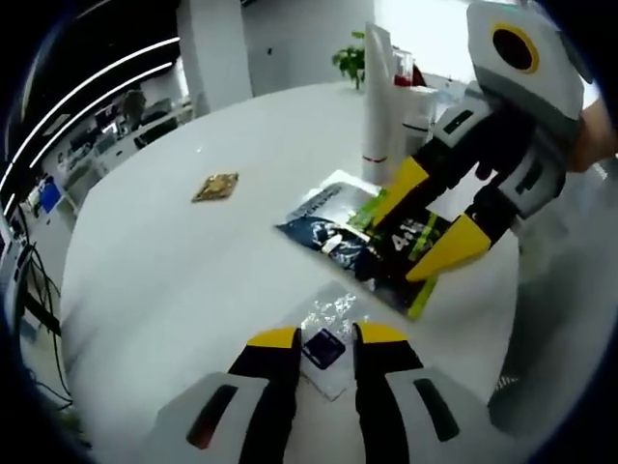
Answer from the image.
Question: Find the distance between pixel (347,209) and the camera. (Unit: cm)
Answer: Looks like 20.5cm.

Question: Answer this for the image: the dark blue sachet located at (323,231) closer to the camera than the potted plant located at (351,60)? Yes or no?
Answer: yes

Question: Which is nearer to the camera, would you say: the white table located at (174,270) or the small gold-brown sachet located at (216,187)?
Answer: It's the white table.

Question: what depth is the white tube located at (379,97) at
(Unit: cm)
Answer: The depth is 16.4cm.

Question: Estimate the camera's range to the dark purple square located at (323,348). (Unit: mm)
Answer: Somewhere near 119mm.

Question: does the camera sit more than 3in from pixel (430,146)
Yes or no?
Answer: yes

